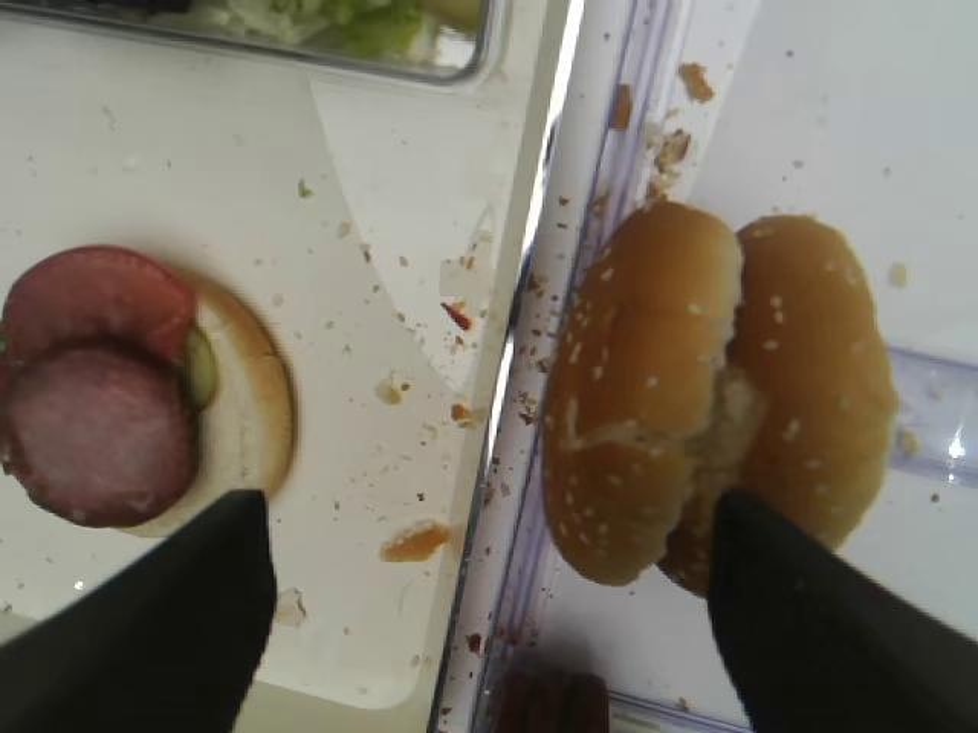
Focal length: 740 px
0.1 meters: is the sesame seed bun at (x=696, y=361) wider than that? no
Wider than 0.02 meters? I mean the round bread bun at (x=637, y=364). yes
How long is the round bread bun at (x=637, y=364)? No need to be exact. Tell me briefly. About 0.08 meters, I think.
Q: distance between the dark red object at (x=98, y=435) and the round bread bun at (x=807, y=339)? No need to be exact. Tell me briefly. approx 0.19 meters
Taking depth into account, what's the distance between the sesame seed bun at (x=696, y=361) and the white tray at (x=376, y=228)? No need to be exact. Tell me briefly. Close to 0.12 meters.
